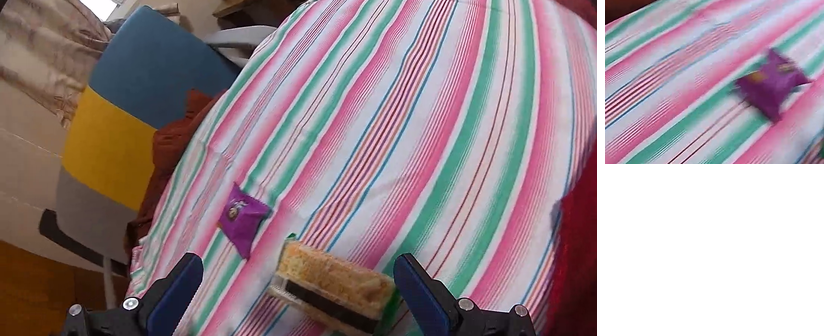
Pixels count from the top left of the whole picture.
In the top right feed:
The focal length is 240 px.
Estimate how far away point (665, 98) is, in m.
0.229
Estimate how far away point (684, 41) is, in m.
0.281
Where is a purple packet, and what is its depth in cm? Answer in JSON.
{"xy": [771, 82], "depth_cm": 21.1}
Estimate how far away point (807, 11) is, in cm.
33.6
